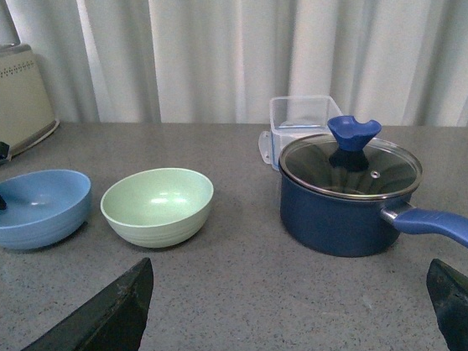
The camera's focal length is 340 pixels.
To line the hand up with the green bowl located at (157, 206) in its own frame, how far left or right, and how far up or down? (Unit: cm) 14.6cm left, then 17.9cm down.
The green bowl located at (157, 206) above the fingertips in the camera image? Yes.
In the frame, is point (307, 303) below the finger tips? Yes.
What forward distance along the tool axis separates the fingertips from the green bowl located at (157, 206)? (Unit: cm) About 31.3cm.
